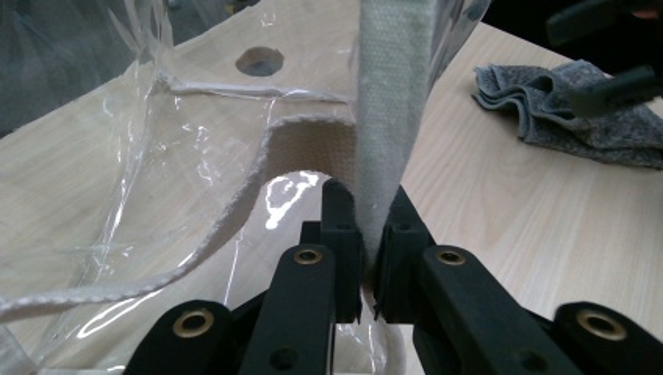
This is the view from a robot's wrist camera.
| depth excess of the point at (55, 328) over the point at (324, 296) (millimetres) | 138 |
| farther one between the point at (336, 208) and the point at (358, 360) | point at (358, 360) |
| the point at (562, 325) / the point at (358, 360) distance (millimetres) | 168 |
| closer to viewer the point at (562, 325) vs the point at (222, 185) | point at (562, 325) |
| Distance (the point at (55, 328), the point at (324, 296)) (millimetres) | 222 |
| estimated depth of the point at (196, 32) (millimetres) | 376 |
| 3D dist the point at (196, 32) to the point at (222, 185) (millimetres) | 212 |
